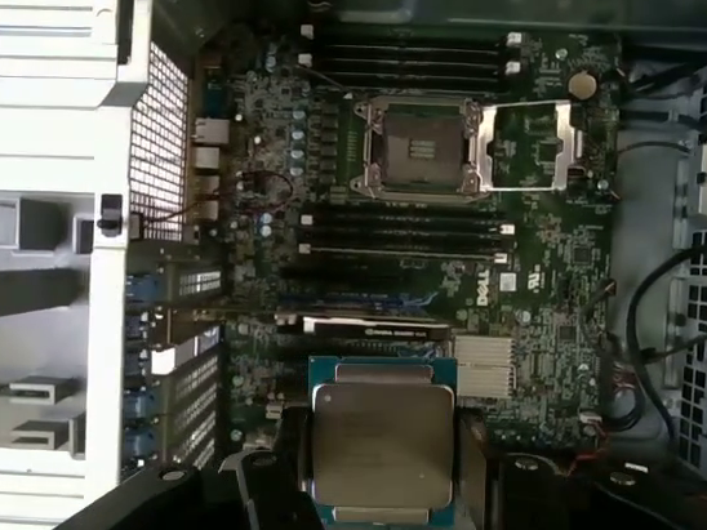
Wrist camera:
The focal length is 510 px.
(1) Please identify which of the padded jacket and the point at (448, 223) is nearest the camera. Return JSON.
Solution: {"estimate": null}
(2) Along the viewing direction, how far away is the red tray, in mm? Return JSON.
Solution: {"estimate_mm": null}
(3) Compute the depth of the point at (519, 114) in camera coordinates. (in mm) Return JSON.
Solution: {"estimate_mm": 378}
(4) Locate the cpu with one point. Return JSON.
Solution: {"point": [383, 450]}
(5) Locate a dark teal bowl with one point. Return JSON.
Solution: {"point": null}
